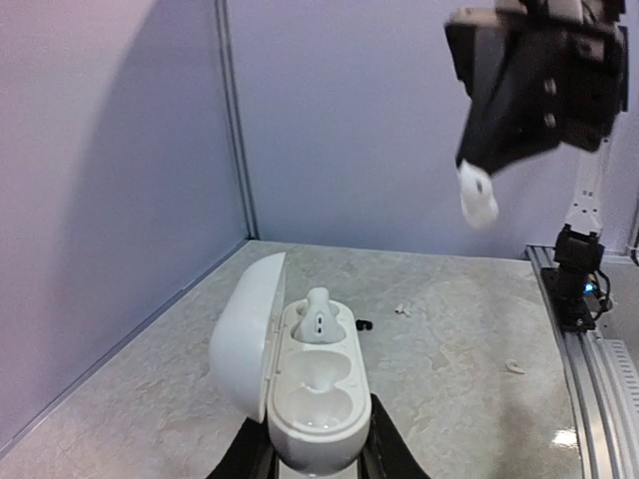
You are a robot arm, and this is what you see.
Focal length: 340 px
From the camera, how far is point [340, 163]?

Approximately 80.1 centimeters

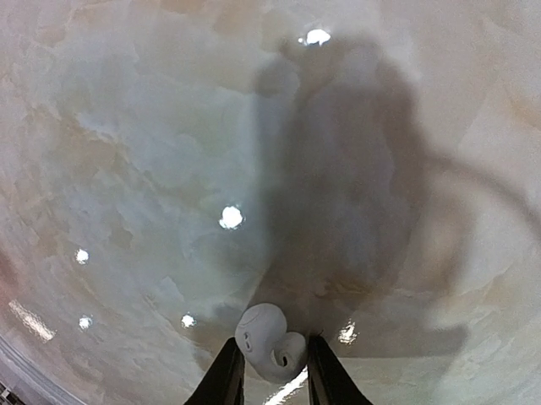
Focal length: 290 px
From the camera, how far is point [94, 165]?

Approximately 8.1 centimeters

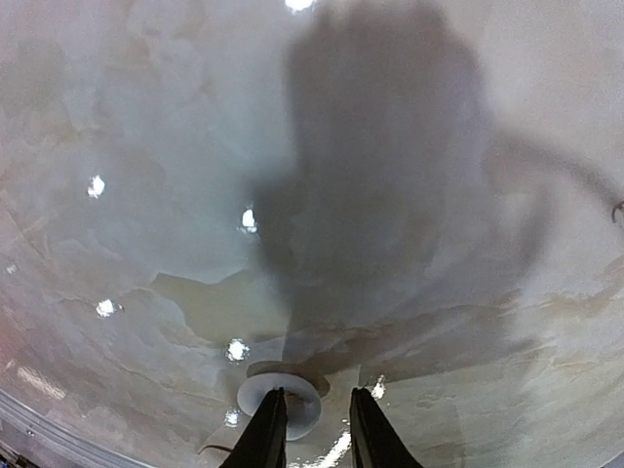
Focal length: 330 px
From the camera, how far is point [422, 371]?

Approximately 9.5 centimeters

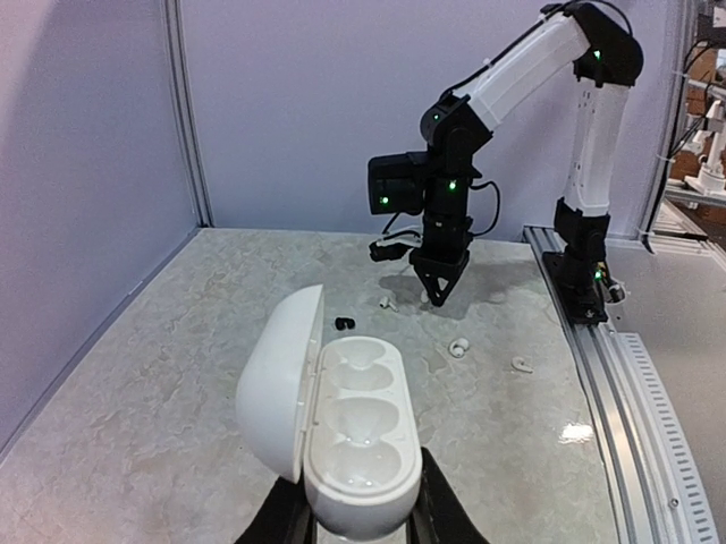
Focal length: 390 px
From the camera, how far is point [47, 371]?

Approximately 43.6 centimeters

